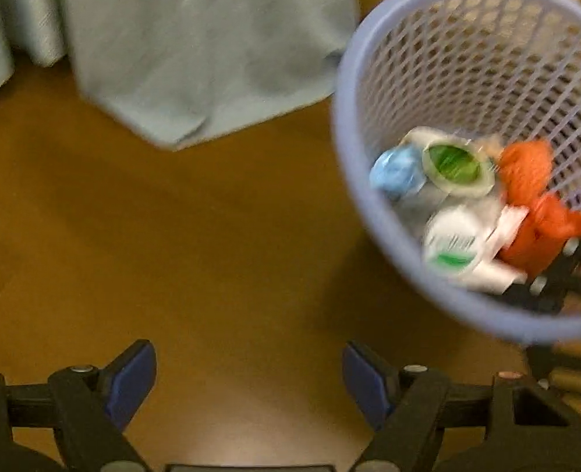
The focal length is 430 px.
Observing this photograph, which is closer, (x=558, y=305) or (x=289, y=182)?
(x=558, y=305)

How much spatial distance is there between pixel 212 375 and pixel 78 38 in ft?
1.326

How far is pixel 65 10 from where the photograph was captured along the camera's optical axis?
16.16 inches

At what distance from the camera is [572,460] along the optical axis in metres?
0.057

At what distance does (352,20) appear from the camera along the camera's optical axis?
482 millimetres

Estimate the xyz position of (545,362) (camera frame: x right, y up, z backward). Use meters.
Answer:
(0.129, -0.062, -0.185)

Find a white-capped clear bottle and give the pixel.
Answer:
[457,242]

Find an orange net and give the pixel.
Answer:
(536, 198)

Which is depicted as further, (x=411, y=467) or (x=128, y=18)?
(x=128, y=18)

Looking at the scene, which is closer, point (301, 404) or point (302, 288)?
point (301, 404)

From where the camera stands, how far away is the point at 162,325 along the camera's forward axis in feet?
1.055

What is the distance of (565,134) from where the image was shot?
276 millimetres

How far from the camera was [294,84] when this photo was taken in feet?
1.671

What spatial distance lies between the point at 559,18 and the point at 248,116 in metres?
0.349

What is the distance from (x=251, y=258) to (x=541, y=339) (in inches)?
9.81

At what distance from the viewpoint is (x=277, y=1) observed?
1.358 feet

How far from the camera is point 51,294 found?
32.1cm

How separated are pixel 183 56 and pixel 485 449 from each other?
1.419 feet

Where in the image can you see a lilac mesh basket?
(501, 12)

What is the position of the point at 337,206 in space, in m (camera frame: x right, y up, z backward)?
(0.045, 0.028, -0.422)
